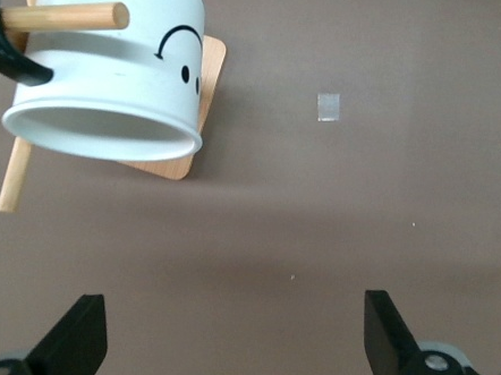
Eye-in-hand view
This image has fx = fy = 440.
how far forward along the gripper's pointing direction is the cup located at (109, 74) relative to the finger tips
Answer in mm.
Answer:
roughly 30 millimetres
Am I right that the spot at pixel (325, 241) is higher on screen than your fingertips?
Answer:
yes
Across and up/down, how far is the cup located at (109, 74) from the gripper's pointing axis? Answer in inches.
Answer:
2.2 inches left, then 3.4 inches up
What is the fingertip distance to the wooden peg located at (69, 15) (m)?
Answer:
roughly 0.122 metres
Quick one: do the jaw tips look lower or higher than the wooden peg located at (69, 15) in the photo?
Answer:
lower
